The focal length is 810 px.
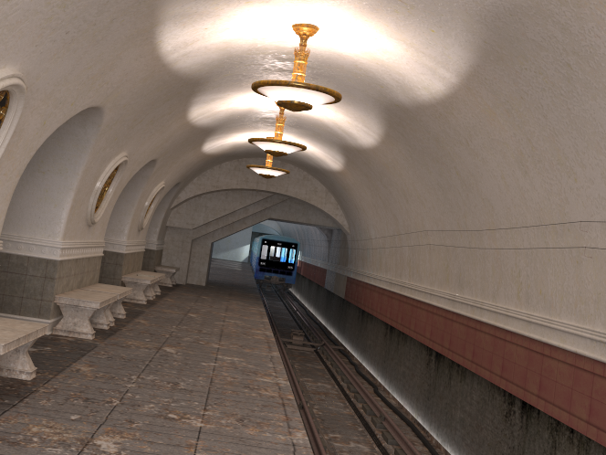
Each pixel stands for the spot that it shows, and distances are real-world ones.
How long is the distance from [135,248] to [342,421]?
6755 mm

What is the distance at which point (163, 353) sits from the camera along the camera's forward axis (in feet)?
34.1

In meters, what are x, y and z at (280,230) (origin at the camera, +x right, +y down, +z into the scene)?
(-1.66, 0.22, 59.73)

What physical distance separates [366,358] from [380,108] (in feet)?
30.9

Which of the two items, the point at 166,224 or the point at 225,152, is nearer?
the point at 225,152

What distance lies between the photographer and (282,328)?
2738cm

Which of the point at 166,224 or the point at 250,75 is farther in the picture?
the point at 166,224

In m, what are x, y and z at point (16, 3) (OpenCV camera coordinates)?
(-1.95, -1.52, 5.32)

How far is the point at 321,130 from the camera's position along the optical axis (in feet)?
51.4

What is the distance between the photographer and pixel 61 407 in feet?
21.7

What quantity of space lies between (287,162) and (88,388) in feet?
52.4

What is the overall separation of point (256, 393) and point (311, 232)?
2712 cm

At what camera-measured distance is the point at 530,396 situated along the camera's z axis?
883 cm

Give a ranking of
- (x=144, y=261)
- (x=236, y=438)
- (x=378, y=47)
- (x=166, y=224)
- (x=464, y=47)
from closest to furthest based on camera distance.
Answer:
(x=236, y=438)
(x=464, y=47)
(x=378, y=47)
(x=144, y=261)
(x=166, y=224)

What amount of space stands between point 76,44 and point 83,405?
3092 mm

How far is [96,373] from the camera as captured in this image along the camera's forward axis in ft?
27.3

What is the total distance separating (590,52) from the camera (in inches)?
236

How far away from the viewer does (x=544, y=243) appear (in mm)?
8637

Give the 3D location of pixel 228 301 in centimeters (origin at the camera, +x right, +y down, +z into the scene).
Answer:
(-190, 187, 2070)

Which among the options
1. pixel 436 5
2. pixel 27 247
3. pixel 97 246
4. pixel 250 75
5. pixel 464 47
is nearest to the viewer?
pixel 436 5

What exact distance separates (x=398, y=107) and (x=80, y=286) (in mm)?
5469

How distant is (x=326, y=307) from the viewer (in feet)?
96.5

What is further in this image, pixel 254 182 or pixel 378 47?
pixel 254 182
